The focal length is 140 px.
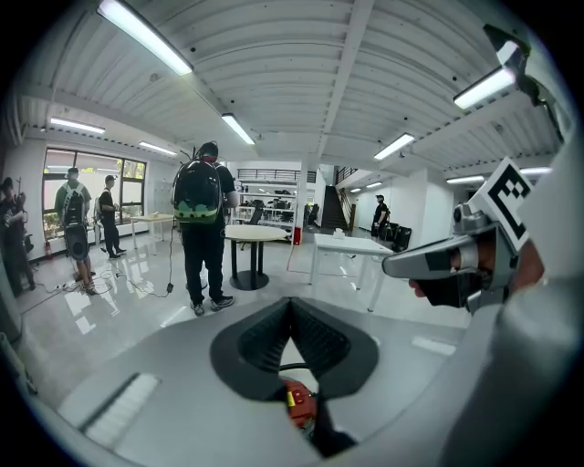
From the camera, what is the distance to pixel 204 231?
1023 millimetres

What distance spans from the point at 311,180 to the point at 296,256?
15.330ft

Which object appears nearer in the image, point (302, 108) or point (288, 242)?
point (302, 108)

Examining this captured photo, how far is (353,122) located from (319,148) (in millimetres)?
1187

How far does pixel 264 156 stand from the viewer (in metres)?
4.00

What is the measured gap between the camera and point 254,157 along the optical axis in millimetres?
4042

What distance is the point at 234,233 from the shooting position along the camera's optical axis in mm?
1496

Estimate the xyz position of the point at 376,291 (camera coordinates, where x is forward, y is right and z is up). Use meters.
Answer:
(1.257, 0.897, -0.595)

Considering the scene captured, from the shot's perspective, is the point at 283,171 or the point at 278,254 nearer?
the point at 278,254

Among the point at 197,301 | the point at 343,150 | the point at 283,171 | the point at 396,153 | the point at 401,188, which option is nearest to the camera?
the point at 197,301

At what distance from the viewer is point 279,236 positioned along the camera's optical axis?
151.2 centimetres

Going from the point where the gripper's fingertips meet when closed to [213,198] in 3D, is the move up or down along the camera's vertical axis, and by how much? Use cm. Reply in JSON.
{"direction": "up", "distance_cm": 28.6}

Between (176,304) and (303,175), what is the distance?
13.664ft

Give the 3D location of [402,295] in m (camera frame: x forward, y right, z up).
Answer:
(1.575, 1.613, -0.883)

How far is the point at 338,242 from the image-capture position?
4.682 feet

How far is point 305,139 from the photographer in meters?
2.98

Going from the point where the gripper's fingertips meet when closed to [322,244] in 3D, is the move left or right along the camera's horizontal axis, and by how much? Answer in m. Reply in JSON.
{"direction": "right", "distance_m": 0.287}

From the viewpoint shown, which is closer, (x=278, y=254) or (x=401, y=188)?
(x=278, y=254)

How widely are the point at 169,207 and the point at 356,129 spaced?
241.36 inches

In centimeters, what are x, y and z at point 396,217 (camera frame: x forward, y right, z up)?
(429.2, 383.5, 63.2)

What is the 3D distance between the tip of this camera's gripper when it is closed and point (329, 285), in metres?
1.97

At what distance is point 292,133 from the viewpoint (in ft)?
8.14

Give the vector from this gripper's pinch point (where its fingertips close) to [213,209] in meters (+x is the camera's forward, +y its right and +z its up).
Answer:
(0.706, -0.503, 0.218)

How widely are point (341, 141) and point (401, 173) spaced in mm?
2651

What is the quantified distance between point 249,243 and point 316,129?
3159mm

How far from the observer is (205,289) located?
1.49 m

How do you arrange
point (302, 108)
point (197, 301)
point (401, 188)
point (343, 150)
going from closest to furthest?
point (197, 301) → point (302, 108) → point (343, 150) → point (401, 188)
